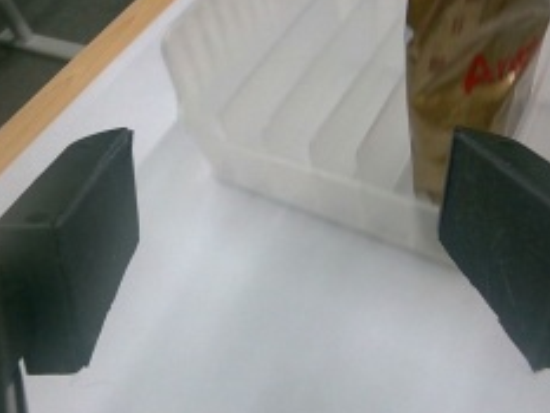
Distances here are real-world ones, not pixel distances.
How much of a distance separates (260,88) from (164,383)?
155 millimetres

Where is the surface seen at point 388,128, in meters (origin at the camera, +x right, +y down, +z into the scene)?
(0.067, -0.047, 0.307)

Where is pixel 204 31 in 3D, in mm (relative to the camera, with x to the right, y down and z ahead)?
(-39, -97, 277)

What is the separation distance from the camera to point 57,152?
356mm

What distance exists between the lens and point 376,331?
24.1cm

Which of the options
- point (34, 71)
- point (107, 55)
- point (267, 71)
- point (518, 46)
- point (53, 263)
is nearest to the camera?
point (53, 263)

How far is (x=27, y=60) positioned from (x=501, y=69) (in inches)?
72.54

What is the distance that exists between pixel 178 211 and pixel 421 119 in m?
0.157

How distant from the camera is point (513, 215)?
0.283 feet

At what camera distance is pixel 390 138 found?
0.304m

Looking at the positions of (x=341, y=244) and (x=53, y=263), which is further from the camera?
(x=341, y=244)

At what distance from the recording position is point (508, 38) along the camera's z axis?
17.6 cm

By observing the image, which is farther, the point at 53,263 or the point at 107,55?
the point at 107,55

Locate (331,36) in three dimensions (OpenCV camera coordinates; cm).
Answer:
(3.5, -10.7, 31.7)

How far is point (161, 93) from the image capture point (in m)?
0.376

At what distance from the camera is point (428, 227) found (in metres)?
0.232

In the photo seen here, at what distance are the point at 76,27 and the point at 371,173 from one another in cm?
175.2

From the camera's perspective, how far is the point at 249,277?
0.883 ft

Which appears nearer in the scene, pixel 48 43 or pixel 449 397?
pixel 449 397

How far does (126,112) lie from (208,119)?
0.126 meters

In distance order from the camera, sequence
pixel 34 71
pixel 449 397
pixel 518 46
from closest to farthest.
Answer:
pixel 518 46, pixel 449 397, pixel 34 71

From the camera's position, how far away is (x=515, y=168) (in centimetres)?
8.7

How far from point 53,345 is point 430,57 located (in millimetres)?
158
